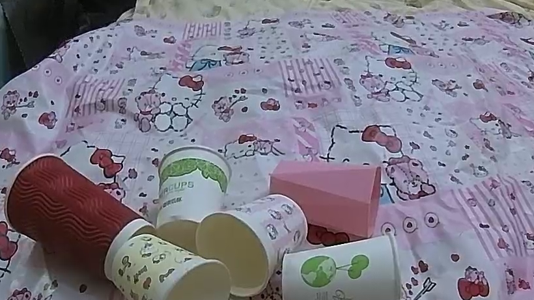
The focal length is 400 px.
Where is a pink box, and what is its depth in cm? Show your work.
Pixel: (329, 194)
Opposite edges: (288, 197), (378, 204)
Apparent size = √((378 − 288)² + (204 − 197)²) = 90 px
Physical size ≈ 7.8 cm
Distance = focal length × physical size / apparent size = 400 × 7.8 / 90 = 34.7 cm
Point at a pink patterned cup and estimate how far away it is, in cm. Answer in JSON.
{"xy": [251, 237], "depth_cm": 28.0}
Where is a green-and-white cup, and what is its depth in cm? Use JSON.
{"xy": [190, 187], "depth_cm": 34.3}
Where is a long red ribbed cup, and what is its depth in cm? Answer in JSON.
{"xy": [69, 210], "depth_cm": 31.9}
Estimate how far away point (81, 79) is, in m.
0.621
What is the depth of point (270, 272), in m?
0.280
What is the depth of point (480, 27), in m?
0.700
